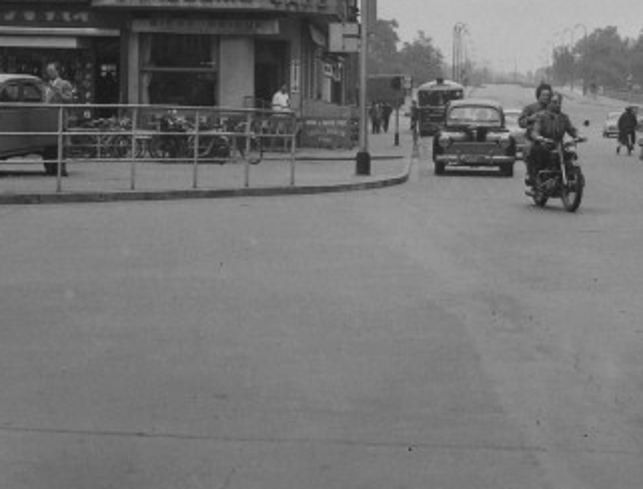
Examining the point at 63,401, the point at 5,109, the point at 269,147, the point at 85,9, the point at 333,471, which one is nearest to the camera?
the point at 333,471

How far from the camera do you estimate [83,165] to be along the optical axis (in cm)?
2373

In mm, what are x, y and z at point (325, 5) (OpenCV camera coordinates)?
(120, -7814, 42114)

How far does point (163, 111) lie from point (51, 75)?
565cm

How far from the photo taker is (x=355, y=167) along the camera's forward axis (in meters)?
28.3

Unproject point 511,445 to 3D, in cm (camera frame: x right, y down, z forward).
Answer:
(82, 87, 565)

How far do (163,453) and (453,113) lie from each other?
26794 millimetres

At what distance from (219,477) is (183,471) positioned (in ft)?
0.55

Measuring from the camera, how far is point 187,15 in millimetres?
41161

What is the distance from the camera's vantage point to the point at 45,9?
137 feet

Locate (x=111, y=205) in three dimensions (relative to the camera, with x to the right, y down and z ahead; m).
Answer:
(-2.90, -0.55, 18.20)

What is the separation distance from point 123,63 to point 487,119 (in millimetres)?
15183

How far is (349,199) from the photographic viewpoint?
20.3 metres

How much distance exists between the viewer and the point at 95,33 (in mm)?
41597

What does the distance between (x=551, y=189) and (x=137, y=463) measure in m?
14.0

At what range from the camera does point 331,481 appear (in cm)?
515

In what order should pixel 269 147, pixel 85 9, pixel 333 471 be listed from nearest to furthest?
pixel 333 471 → pixel 269 147 → pixel 85 9

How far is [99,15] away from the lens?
41673 mm

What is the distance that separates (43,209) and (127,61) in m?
25.3

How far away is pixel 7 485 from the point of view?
5.09m

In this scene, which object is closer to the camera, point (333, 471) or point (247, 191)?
point (333, 471)

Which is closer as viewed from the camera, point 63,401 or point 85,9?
point 63,401

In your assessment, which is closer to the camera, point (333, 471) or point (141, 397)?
point (333, 471)
